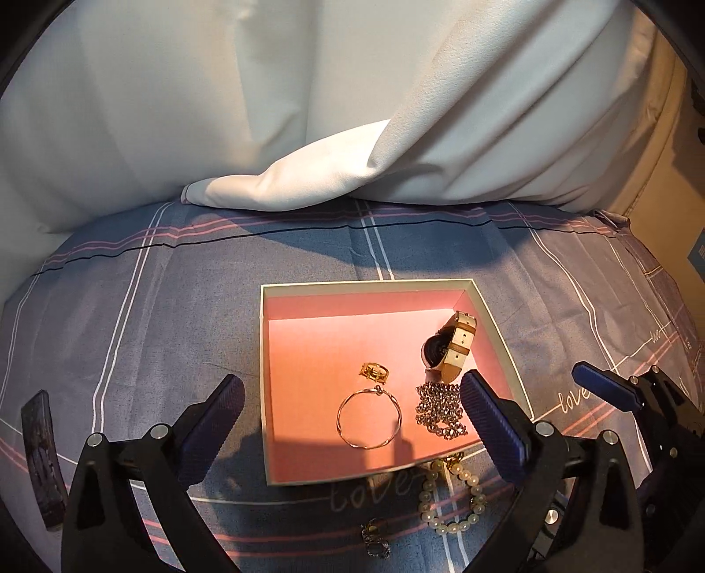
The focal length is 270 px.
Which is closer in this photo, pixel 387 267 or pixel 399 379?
pixel 399 379

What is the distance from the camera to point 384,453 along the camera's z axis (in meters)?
0.19

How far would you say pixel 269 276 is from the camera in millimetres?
281

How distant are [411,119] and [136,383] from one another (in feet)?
1.06

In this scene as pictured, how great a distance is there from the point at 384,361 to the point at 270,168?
23.6cm

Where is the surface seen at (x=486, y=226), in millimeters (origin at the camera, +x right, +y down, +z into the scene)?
(208, -110, 375)

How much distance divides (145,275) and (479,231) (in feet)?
1.53

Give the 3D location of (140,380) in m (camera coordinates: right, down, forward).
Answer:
(-0.200, 0.078, 0.191)

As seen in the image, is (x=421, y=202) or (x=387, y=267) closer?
(x=387, y=267)

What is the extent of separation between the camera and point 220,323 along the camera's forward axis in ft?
0.78

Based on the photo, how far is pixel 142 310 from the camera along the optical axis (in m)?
0.24

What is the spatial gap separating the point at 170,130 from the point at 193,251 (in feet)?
0.53

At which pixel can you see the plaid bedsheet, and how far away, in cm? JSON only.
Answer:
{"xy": [131, 308], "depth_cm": 23.5}

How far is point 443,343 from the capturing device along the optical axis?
24.5cm

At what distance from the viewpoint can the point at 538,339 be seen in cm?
26.5

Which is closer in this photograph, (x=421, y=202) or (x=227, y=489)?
(x=227, y=489)

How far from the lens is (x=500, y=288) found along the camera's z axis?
1.008 ft

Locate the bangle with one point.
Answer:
(369,417)

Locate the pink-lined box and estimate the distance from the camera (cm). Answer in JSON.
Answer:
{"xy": [308, 344], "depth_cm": 23.9}

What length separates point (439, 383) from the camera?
9.02 inches
